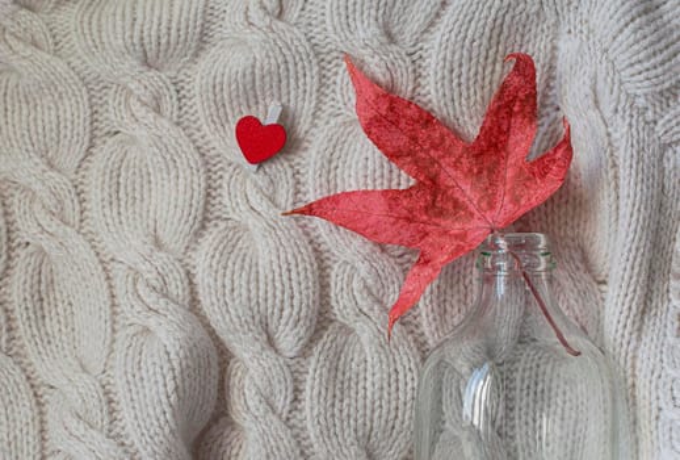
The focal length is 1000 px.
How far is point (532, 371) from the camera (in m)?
0.365
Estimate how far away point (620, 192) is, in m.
0.365
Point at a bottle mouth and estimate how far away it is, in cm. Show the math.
Pixel: (516, 253)
Endpoints: (479, 254), (550, 253)
Size in the image = √((550 − 479)² + (254 − 253)²) = 71 px
True size ≈ 2.5 cm
Distance from the camera = focal length × true size / size in the image = 1000 × 2.5 / 71 = 35.2 cm
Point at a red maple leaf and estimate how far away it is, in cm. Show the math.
Pixel: (446, 176)
Endpoints: (286, 213), (565, 121)
Size in the image = √((565 − 286)² + (213 − 121)²) = 294 px
True size ≈ 10.7 cm
Distance from the camera = focal length × true size / size in the image = 1000 × 10.7 / 294 = 36.4 cm
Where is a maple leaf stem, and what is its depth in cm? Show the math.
Pixel: (544, 308)
Endpoints: (508, 250), (573, 355)
Size in the image = √((573 − 508)² + (355 − 250)²) = 123 px
True size ≈ 4.4 cm
Distance from the camera = focal length × true size / size in the image = 1000 × 4.4 / 123 = 35.8 cm
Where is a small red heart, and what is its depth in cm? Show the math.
Pixel: (259, 139)
Endpoints: (236, 132), (282, 146)
Size in the image = √((282 − 236)² + (146 − 132)²) = 48 px
True size ≈ 1.9 cm
Distance from the camera = focal length × true size / size in the image = 1000 × 1.9 / 48 = 39.6 cm
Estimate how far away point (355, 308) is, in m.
0.384
